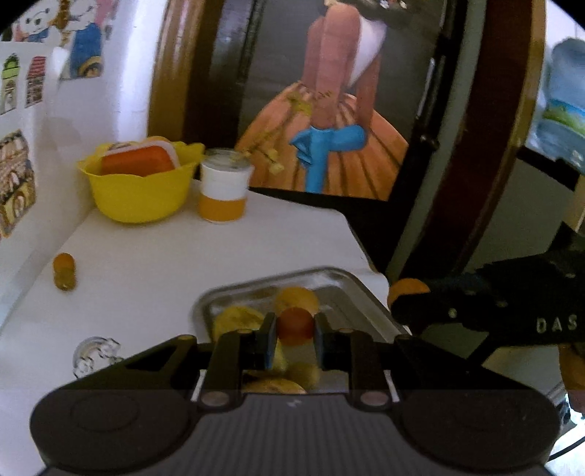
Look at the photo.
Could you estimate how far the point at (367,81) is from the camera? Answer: 69.1 centimetres
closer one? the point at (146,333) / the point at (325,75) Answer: the point at (146,333)
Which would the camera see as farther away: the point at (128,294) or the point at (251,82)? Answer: the point at (251,82)
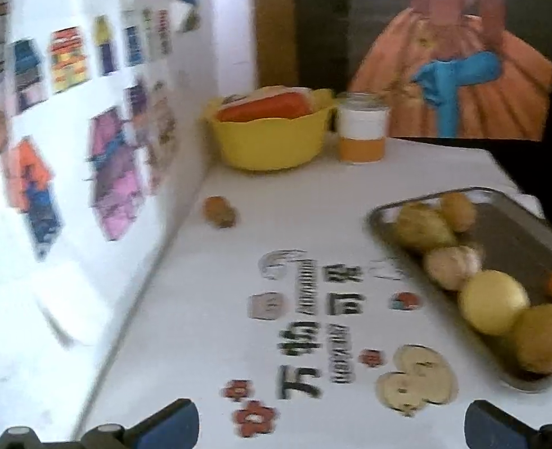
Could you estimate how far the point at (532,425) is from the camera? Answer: 23.3 centimetres
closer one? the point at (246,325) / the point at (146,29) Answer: the point at (246,325)
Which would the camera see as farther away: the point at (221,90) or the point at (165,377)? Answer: the point at (221,90)
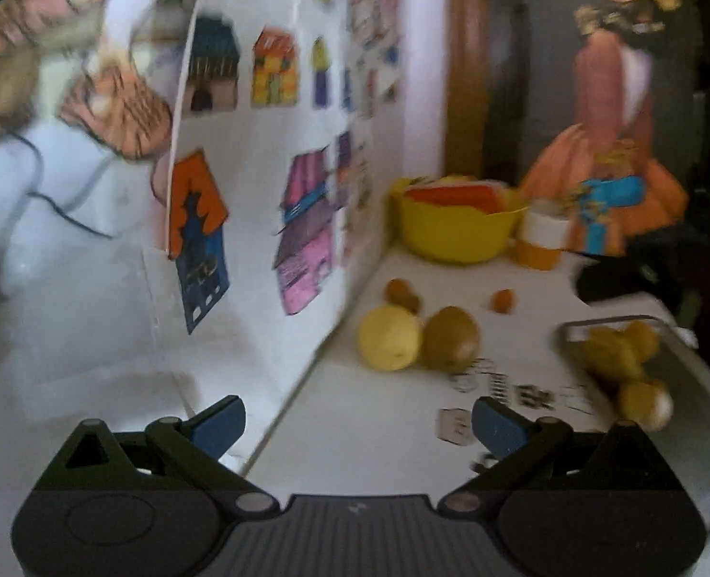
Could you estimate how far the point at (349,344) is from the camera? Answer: 34.8 centimetres
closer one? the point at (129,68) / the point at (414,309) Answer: the point at (129,68)
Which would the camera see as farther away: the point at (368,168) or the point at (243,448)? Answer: the point at (368,168)
